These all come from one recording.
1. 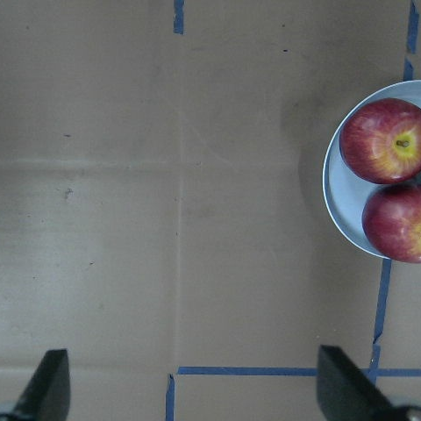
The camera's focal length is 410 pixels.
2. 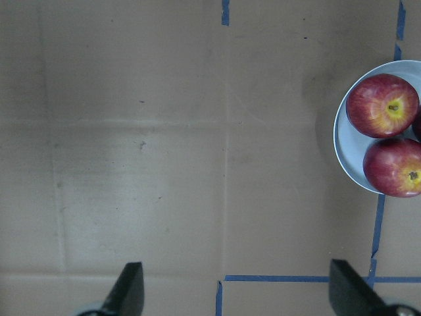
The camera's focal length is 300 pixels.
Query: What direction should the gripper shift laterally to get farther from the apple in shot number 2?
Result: Left
